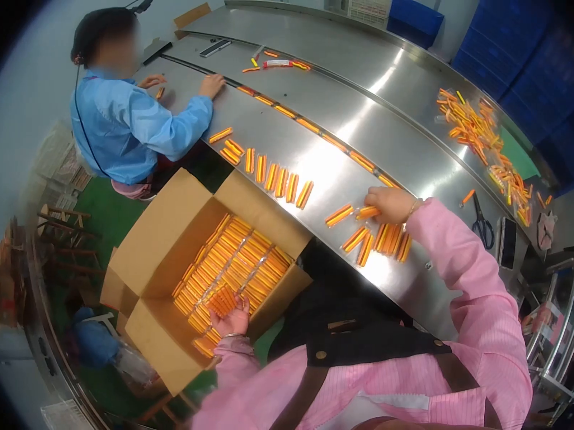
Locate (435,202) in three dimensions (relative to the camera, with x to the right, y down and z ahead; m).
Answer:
(0.282, -0.028, 0.351)

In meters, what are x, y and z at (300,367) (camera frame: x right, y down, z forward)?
(0.016, 0.204, 0.243)

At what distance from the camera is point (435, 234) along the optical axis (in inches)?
13.38

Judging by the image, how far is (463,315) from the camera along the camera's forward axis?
0.254 metres

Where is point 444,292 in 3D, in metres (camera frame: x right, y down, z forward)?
(0.416, 0.203, 0.449)

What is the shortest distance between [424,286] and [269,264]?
0.477 metres

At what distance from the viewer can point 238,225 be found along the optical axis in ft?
2.535

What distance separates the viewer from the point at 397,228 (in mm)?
490

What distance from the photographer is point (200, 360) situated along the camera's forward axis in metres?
0.517

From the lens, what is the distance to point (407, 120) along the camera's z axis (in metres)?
0.592

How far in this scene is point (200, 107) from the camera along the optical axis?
62.4 centimetres

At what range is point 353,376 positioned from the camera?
22.0 cm

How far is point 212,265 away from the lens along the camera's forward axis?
0.745 meters
